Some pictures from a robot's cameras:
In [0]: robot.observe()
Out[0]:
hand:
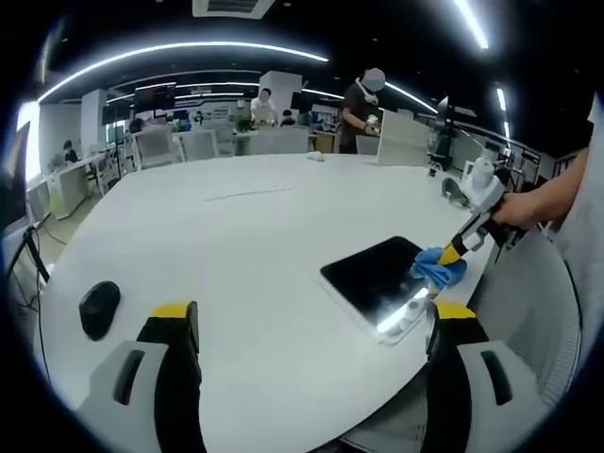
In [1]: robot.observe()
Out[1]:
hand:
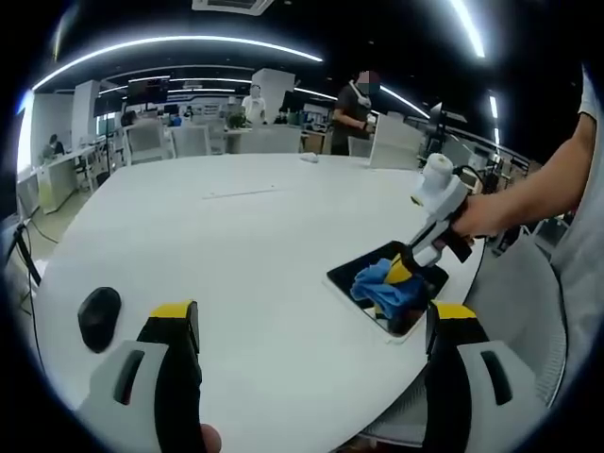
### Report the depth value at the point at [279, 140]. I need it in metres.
1.998

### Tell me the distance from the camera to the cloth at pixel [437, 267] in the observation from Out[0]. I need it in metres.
0.303

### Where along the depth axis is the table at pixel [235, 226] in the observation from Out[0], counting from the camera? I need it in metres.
0.452

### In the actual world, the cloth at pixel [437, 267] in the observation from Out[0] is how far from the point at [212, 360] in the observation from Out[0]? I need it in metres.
0.374

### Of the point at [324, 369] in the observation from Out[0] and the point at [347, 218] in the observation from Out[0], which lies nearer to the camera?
point at [324, 369] in the observation from Out[0]

